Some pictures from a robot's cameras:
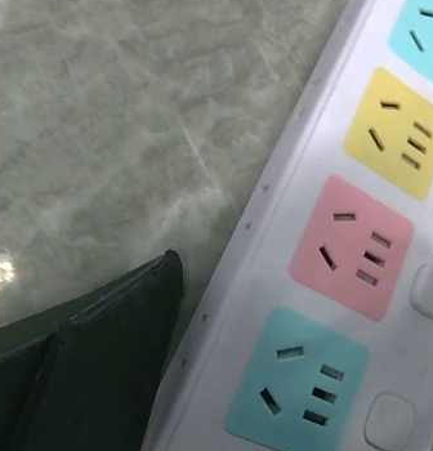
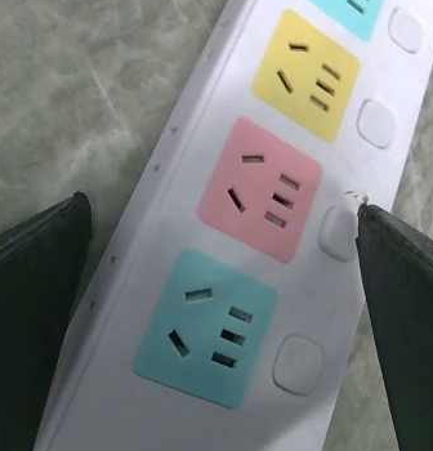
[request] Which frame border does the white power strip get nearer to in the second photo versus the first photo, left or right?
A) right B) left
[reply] B
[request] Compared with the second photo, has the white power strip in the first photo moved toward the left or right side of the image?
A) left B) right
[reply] B
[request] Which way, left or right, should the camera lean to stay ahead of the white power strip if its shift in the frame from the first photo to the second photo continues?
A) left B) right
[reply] A
